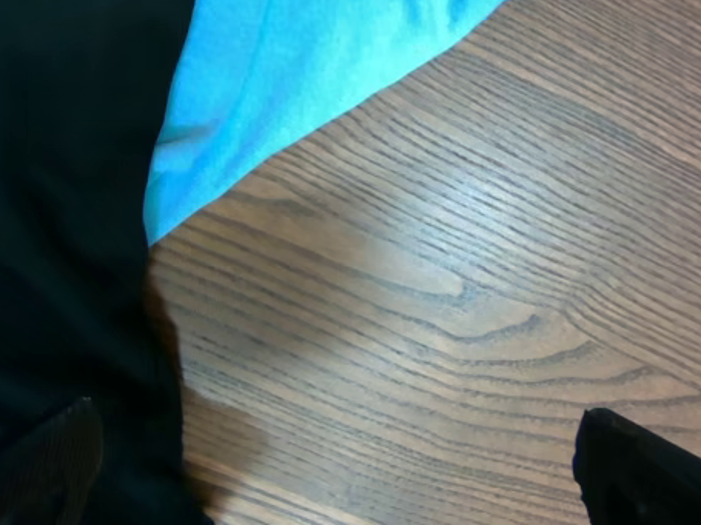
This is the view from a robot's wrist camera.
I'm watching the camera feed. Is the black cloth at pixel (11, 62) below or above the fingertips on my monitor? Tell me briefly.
The black cloth at pixel (11, 62) appears above the fingertips in the camera image.
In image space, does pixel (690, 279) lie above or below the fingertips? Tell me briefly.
In the picture, pixel (690, 279) is above the fingertips.
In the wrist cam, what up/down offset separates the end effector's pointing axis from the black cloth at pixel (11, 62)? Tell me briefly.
Should be 5.3cm up.
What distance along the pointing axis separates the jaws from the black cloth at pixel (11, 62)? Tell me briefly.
It's 12.4cm.
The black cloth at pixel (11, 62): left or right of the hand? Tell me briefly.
My answer: left.
